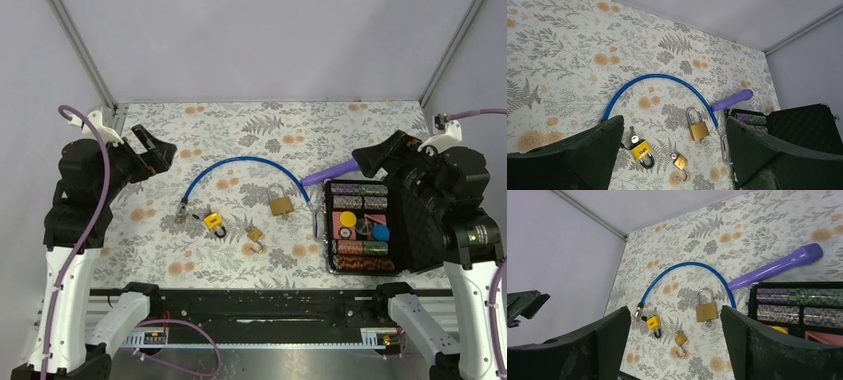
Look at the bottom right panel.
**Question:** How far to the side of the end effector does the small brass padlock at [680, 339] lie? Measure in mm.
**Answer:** right: 11 millimetres

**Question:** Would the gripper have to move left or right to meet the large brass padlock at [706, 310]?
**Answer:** right

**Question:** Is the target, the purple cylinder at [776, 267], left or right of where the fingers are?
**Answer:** right

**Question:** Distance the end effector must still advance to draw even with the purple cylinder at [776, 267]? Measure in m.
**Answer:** 0.24 metres

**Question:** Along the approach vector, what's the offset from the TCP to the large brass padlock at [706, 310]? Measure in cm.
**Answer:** 20 centimetres

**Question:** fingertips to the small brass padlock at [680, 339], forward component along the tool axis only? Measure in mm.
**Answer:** 144 millimetres

